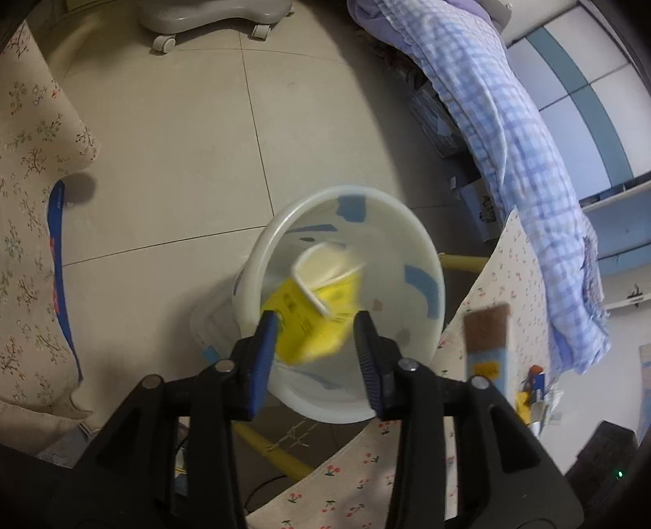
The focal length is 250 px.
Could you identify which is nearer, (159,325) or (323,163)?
(159,325)

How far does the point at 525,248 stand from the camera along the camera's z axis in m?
0.335

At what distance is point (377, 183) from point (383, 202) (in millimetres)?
474

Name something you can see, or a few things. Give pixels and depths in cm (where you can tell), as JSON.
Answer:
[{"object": "yellow cup", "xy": [321, 300]}, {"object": "white bin", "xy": [383, 271], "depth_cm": 26.3}]

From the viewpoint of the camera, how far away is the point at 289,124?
0.552m

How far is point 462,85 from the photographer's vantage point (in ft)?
1.450

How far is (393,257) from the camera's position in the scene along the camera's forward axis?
247 millimetres

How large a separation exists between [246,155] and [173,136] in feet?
0.565

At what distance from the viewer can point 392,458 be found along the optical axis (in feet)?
0.505

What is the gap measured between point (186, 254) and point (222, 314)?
0.179 m

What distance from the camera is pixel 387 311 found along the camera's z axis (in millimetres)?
260

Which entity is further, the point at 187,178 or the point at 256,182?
the point at 256,182

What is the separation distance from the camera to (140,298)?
0.354 meters

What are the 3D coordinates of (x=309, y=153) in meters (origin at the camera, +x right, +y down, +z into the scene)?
(-0.015, -0.241, 0.558)

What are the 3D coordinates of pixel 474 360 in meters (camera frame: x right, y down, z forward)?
(0.104, 0.068, 0.129)

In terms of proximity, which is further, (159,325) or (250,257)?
(159,325)

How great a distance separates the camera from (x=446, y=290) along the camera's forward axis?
2.161 ft

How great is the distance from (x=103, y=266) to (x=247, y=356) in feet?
1.414
